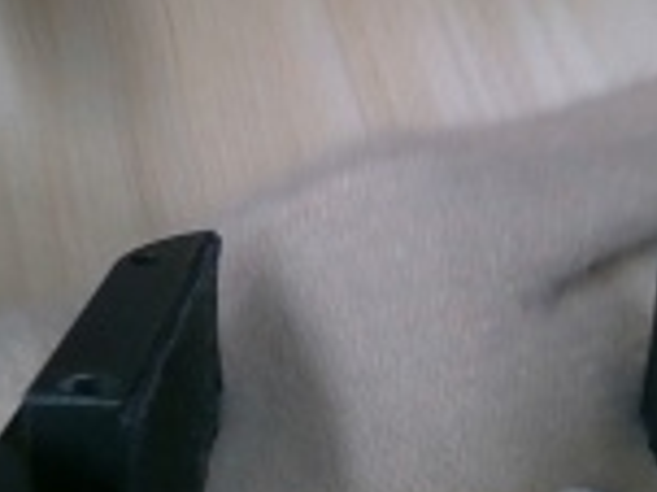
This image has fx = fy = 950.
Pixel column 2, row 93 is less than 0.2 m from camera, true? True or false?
true
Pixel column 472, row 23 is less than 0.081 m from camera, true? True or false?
false
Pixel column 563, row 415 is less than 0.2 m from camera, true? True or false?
true
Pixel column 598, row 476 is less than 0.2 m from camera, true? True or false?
true
